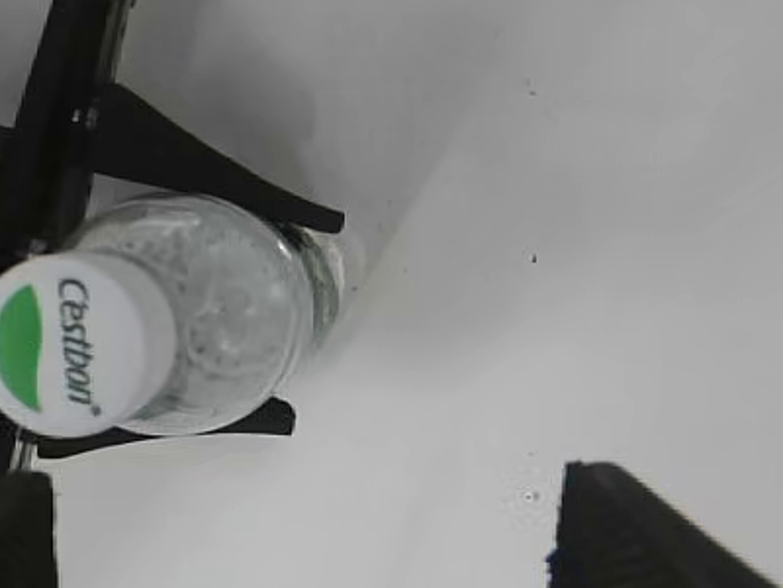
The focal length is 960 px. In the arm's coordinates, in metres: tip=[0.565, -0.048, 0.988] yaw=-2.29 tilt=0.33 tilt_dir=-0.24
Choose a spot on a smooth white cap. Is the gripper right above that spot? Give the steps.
Smooth white cap: pixel (65, 347)
Going straight down, the gripper lands at: (392, 329)
Offset right in the picture ~ -0.046 m
Offset up in the picture ~ 0.019 m
Picture right, in the arm's axes = (cos(yaw), sin(yaw)) = (cos(-2.29), sin(-2.29)) = (-0.659, -0.752)
Picture up, in the arm's axes = (-sin(yaw), cos(yaw)) = (0.752, -0.659)
Move = offset right * picture right + offset up * picture up = -0.046 * (-0.659, -0.752) + 0.019 * (0.752, -0.659) = (0.045, 0.022) m
New position = tip + move = (0.565, -0.048) + (0.045, 0.022) = (0.610, -0.026) m
Length of the move = sqrt(0.045**2 + 0.022**2) = 0.050 m
Lined up (within 0.02 m)? 0.050 >= 0.02, so no
